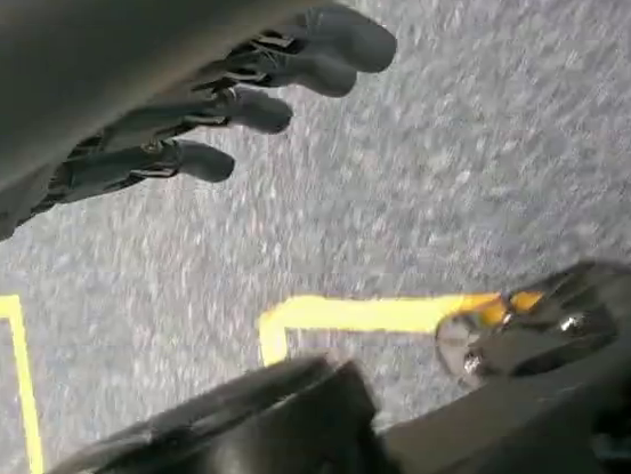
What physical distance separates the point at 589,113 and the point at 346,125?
215 mm

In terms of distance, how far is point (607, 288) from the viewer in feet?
1.32

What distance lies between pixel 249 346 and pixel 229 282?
86mm

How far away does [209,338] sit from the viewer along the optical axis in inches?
25.59

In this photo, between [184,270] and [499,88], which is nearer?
[499,88]

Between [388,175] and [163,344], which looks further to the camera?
[163,344]

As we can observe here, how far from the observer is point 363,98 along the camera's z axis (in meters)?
0.49

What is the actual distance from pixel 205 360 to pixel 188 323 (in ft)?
0.18

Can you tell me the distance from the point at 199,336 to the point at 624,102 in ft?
1.76

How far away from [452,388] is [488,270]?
13.3 centimetres

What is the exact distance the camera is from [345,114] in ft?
1.65

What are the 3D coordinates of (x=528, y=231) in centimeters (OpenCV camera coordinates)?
(18.8, -0.5, 44.4)

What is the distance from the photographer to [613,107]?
40.0 cm

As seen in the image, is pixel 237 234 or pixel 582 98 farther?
pixel 237 234

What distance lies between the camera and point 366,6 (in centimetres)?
47.2

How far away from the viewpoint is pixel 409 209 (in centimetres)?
49.2

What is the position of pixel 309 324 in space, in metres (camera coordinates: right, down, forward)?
(-0.008, 0.102, 0.571)

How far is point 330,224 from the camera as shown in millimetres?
536

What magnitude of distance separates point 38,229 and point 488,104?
681 millimetres

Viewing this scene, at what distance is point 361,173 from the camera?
0.51m

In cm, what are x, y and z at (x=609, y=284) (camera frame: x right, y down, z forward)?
(23.6, 3.8, 40.6)
